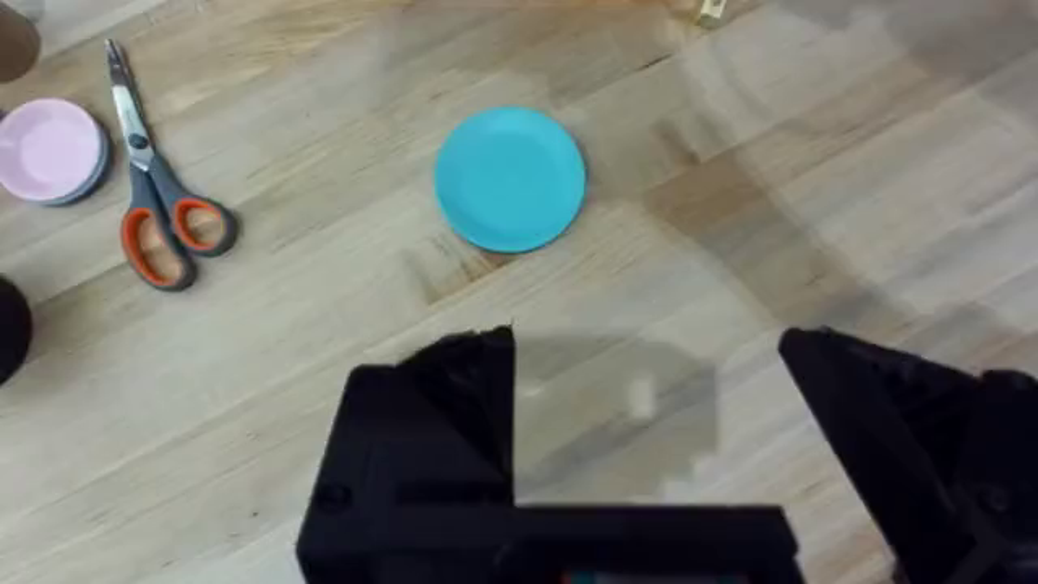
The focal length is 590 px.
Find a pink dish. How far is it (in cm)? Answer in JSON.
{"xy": [47, 150], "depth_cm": 44.8}
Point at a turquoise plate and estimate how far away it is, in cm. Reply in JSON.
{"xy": [511, 179], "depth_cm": 45.5}
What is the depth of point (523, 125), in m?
0.459
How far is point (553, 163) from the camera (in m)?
0.456
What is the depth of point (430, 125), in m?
0.465
